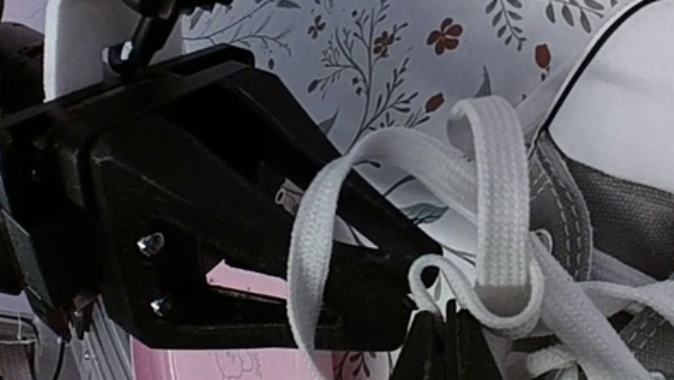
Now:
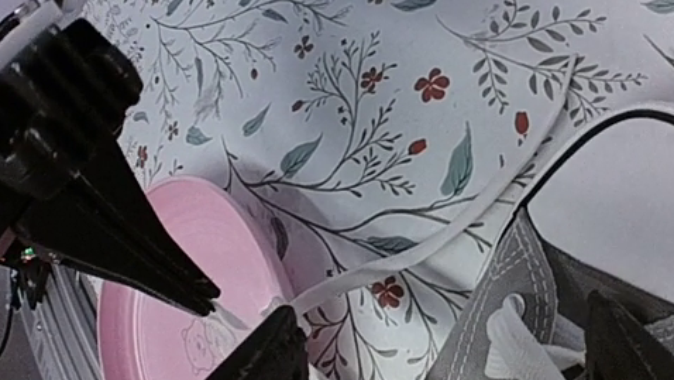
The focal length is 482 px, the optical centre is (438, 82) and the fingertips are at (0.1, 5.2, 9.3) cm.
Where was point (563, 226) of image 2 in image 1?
[590, 137]
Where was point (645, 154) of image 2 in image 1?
out of view
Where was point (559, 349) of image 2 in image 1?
[599, 284]
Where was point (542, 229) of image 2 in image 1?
[565, 146]
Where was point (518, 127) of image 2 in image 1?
[539, 61]
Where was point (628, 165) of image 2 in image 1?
[659, 53]
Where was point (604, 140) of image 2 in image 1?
[627, 30]
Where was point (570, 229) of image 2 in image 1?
[599, 139]
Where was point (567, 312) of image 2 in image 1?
[607, 246]
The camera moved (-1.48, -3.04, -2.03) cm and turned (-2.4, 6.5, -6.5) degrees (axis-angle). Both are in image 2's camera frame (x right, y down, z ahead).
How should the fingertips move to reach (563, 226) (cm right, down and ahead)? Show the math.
Match in image 1: (590, 137)
Lens distortion: small
With the camera's turn undone = (590, 137) rotated by (2.4, -6.5, 6.5) degrees = (526, 129)
Parallax in y = 129 − 226 = -97 px
Pixels from centre = 129 − 82 = 47 px
Depth = (focal length × move down − pixels from centre × move ahead) / parallax = (482 × (-3.04) − 47 × (-2.03)) / (-97) = (-1465.28 − (-95.41)) / (-97) = -1369.87 / (-97) = 14.1 cm
Right of the camera ≈ 3.8 cm
Down from the camera ≈ 4.5 cm
From the fingertips = (right, down, depth) − fingertips = (3.8, 4.5, 14.1) − (0.1, 5.2, 9.3) = (3.7, -0.7, 4.8) cm
Would closing now pinch that exact spot? no
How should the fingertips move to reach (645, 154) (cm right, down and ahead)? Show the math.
Match in image 1: out of view, so can't triangulate
Depth by eye ≈ 13.1 cm
Right of the camera ≈ 6.0 cm
Down from the camera ≈ 2.1 cm
From the fingertips = (right, down, depth) − fingertips = (6.0, 2.1, 13.1) − (0.1, 5.2, 9.3) = (5.9, -3.1, 3.8) cm
Would closing now pinch that exact spot? no
